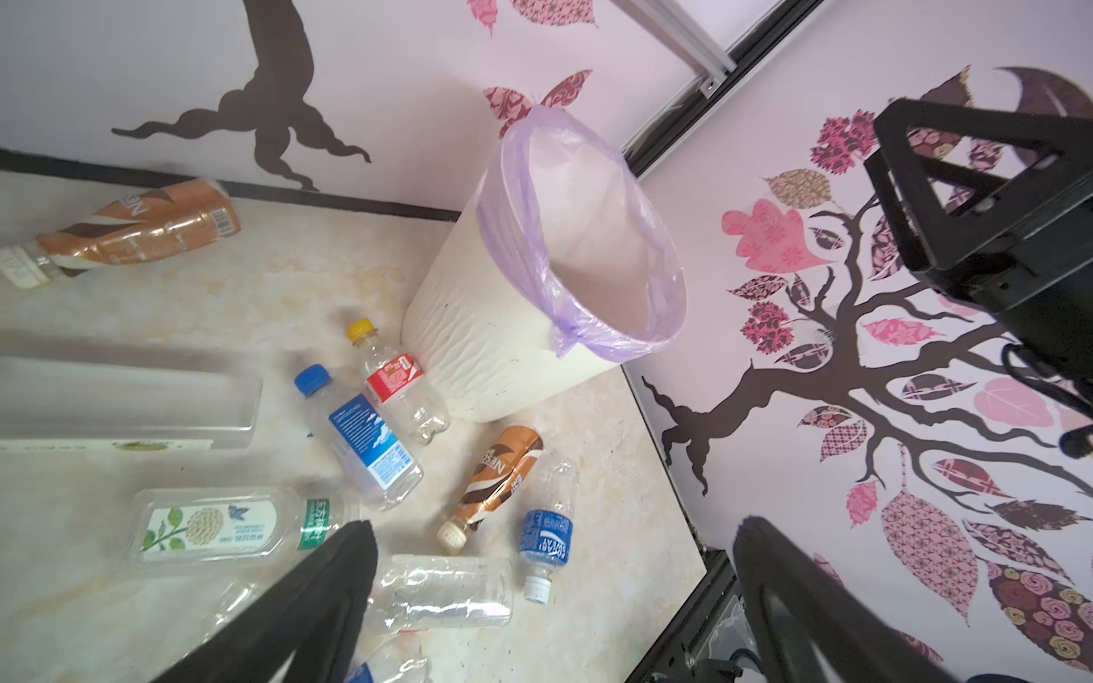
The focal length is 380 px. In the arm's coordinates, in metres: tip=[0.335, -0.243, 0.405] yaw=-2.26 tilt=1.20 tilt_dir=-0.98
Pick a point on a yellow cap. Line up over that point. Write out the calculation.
Yellow cap: at (362, 328)
Going straight down, the gripper lands at: (291, 608)
Offset right in the picture ~ -0.024 m (measured in the arm's xy plane; from this camera angle, the point appears right of the landing spot)
Offset up in the picture ~ 0.252 m
Picture right, in the arm's axes = (cos(yaw), sin(yaw)) = (cos(-2.26), sin(-2.26)) = (-0.636, -0.772)
Picture up, in the arm's axes = (-sin(yaw), cos(yaw)) = (0.772, -0.636)
Move = offset right * picture right + offset up * picture up = -0.024 * (-0.636, -0.772) + 0.252 * (0.772, -0.636) = (0.210, -0.142) m
Goal = tip + move = (0.335, -0.243) + (0.210, -0.142) = (0.545, -0.385) m
Length of the move = sqrt(0.210**2 + (-0.142)**2) = 0.254 m
Lined up to begin with (within 0.02 m)? 0.254 >= 0.02, so no
